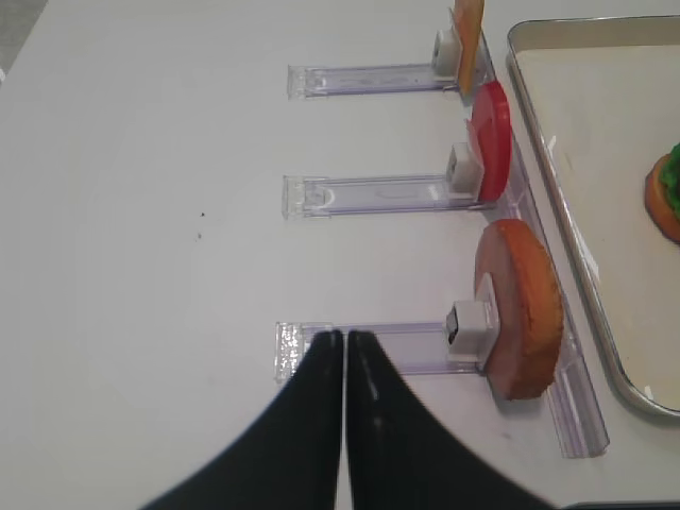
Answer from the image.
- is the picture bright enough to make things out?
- yes, it's bright and evenly lit
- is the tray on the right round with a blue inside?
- no, it's cream inside with straight sides
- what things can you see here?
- a clear plastic rack holding toy food-like pieces with white blocks on them, a metal-rimmed tray with a round brown and green item, a white table and a dark gripper.
- Based on this photo, what's the distance between point <185, 154> and point <588, 256>? In cm, please.
- About 32.3 cm, straight-line.
- The point at <521, 308> — depth? In cm, please.
- Looks like 25.3 cm.
